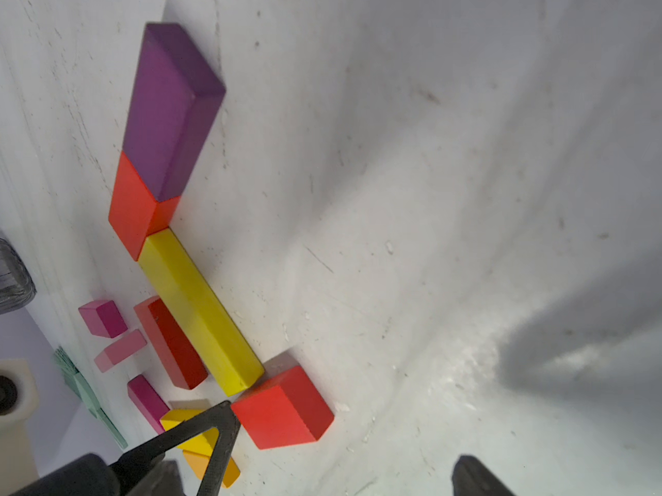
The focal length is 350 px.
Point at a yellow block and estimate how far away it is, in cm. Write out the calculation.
Pixel: (222, 347)
Endpoints: (148, 237), (248, 387)
Size in the image = √((248 - 148)² + (387 - 237)²) = 180 px
Real size ≈ 8.9 cm
Depth = focal length × real size / size in the image = 350 × 8.9 / 180 = 17.3 cm
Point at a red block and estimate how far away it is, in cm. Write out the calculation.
Pixel: (284, 414)
Endpoints: (263, 383), (303, 443)
Size in the image = √((303 - 263)² + (443 - 383)²) = 72 px
Real size ≈ 3.2 cm
Depth = focal length × real size / size in the image = 350 × 3.2 / 72 = 15.6 cm
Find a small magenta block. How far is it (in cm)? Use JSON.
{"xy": [101, 315], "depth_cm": 29.9}
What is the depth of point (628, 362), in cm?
8.1
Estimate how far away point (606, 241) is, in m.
0.07
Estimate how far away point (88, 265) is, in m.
0.31
